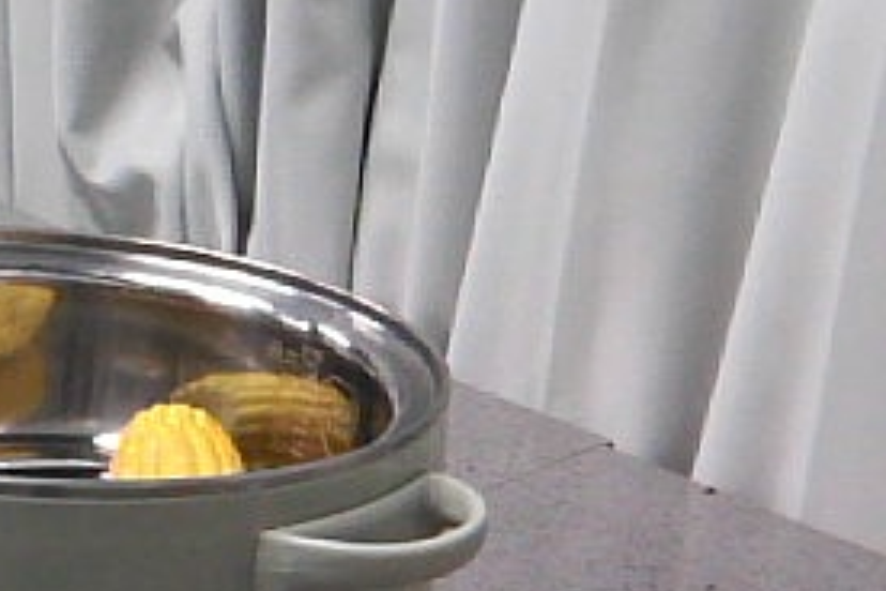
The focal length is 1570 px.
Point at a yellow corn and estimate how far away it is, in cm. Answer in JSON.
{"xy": [165, 441], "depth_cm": 53.5}
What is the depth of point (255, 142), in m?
1.034
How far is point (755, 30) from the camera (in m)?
0.827
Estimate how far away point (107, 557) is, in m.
0.396
